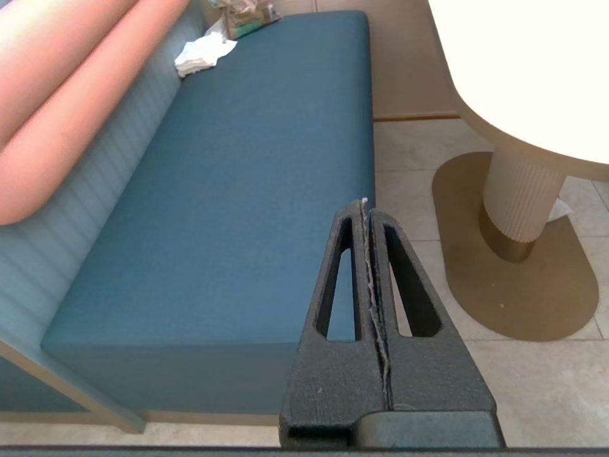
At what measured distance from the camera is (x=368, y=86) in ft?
3.263

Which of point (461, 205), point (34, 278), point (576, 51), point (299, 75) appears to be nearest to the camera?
point (576, 51)

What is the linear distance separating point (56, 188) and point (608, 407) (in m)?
1.131

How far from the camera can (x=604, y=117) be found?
0.386m

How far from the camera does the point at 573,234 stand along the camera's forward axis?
1.166m

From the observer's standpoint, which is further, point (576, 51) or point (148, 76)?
point (148, 76)

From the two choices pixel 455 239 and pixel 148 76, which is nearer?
pixel 148 76

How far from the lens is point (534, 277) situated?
3.582ft

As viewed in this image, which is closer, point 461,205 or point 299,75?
point 299,75

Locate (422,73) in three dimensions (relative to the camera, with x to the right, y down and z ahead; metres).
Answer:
(0.434, -0.572, 1.524)

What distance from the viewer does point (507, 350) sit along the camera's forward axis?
3.181 feet

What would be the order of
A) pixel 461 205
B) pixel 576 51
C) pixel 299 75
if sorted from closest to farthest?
pixel 576 51, pixel 299 75, pixel 461 205

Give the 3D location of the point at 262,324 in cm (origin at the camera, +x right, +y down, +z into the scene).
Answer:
(-5.7, 12.7, 55.3)

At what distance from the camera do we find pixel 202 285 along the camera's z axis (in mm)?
616

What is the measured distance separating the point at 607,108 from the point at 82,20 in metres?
0.718

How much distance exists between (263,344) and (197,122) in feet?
1.915

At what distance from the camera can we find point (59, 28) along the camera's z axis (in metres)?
0.612

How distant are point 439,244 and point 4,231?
39.94 inches

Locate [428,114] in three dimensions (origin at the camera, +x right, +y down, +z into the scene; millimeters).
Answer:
(494, -456, 1646)

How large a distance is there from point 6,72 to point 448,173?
1225 millimetres

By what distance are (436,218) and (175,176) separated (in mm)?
804

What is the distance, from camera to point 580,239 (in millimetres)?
1161

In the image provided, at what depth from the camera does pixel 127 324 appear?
1.931 feet
